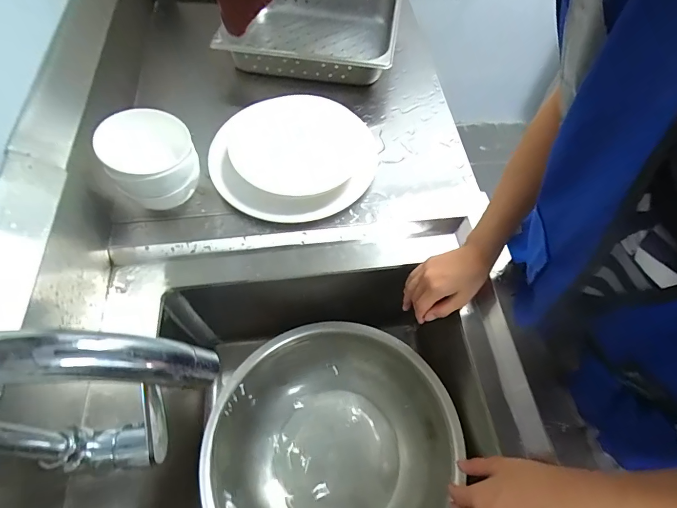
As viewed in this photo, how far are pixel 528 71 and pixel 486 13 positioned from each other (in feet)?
1.509

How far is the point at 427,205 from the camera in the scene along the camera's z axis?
23.58 inches

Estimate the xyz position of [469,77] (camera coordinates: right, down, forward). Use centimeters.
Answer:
(56.5, -75.7, 164.0)

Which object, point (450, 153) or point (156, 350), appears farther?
point (450, 153)

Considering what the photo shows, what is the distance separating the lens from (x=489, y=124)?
6.394 feet

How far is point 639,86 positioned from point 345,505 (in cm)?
61.7

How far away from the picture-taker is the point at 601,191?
8.65 inches

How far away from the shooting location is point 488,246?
18.72 inches

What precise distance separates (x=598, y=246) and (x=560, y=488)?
250 millimetres

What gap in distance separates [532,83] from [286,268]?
1.823 metres

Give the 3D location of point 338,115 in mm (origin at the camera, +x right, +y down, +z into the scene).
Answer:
(1, -242, 667)

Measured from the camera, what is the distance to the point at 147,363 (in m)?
0.184

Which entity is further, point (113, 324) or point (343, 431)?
point (343, 431)

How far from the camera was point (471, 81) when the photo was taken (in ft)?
5.445

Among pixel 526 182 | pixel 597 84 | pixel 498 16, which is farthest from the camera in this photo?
pixel 498 16

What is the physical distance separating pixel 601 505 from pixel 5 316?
27.50 inches

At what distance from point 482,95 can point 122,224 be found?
1.691 metres

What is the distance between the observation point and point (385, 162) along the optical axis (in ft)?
2.038

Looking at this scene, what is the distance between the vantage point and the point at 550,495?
34.1 cm

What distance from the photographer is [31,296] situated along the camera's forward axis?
515 millimetres

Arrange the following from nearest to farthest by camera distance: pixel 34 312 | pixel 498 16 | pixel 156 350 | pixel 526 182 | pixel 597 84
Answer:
pixel 156 350, pixel 597 84, pixel 526 182, pixel 34 312, pixel 498 16

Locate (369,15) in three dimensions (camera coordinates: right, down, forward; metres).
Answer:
(0.067, -0.520, 0.832)

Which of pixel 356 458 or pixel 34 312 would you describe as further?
pixel 356 458
